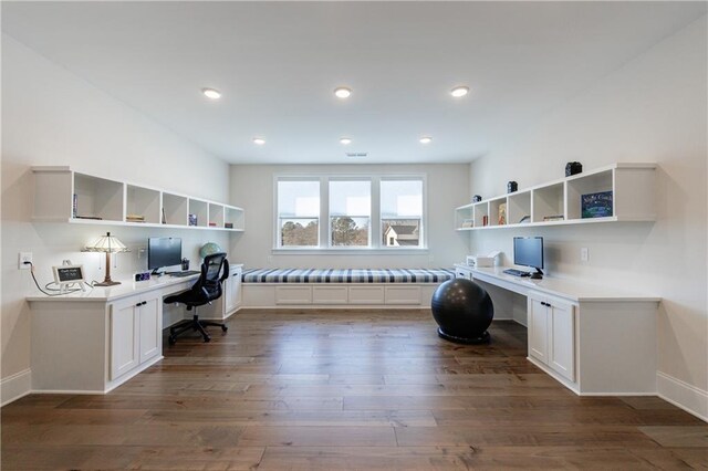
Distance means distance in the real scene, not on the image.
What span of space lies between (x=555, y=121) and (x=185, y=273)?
193 inches

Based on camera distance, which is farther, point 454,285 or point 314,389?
point 454,285

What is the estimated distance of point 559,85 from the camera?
2863mm

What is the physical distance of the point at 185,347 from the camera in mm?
3387

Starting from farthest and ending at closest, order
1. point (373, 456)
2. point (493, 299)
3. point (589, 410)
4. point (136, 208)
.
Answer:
1. point (493, 299)
2. point (136, 208)
3. point (589, 410)
4. point (373, 456)

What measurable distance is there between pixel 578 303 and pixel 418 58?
2.35 meters

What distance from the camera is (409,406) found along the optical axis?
7.22ft

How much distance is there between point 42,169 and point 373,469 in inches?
127

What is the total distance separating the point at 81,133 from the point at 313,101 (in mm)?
2216

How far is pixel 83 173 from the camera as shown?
246 centimetres

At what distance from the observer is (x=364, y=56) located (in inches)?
94.3

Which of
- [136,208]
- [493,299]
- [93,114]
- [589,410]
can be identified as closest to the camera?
[589,410]

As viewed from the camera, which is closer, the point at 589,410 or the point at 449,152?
the point at 589,410

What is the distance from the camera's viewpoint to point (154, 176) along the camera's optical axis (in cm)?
378

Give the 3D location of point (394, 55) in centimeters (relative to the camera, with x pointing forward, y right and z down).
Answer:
(238, 33, -145)

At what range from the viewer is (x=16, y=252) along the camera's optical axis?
2.25m

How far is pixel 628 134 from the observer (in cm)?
254

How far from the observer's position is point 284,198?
603cm

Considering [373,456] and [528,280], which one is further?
[528,280]

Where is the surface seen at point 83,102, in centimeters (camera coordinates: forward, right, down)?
(279, -255, -126)

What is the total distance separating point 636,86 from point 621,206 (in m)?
1.05

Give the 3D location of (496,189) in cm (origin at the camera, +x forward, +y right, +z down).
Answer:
(484, 233, -75)

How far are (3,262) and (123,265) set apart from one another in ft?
3.72
